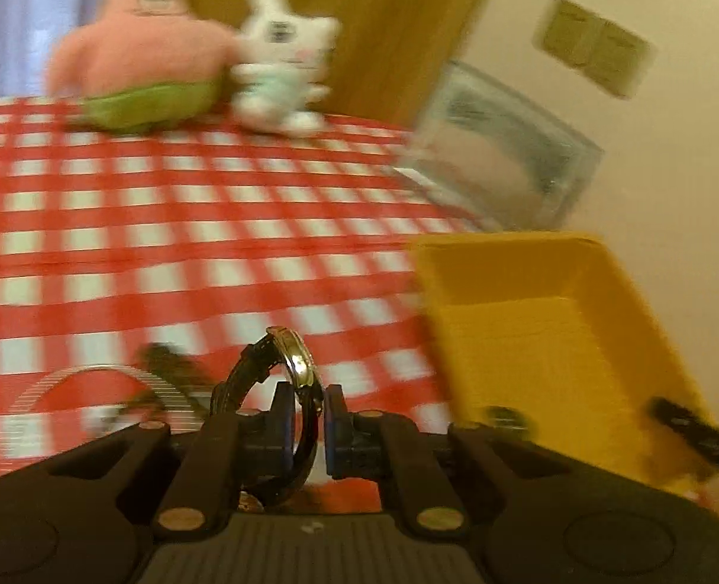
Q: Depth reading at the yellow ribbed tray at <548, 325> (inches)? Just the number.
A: 15.8
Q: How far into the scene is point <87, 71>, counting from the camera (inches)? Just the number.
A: 13.3
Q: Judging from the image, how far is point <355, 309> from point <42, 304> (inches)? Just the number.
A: 9.5
